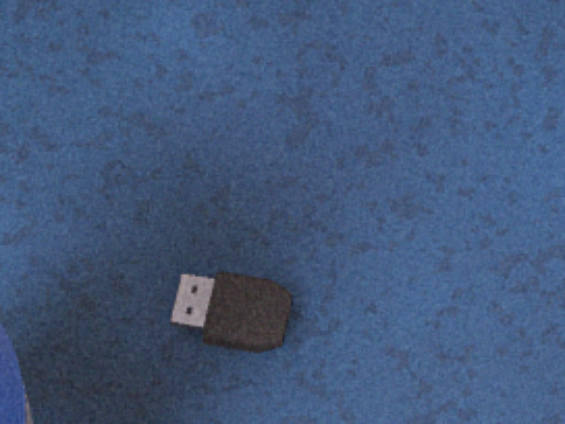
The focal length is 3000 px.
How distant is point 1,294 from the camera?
78.5cm

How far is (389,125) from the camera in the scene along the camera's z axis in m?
0.81

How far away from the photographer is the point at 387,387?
30.33 inches

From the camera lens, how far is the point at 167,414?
768 millimetres
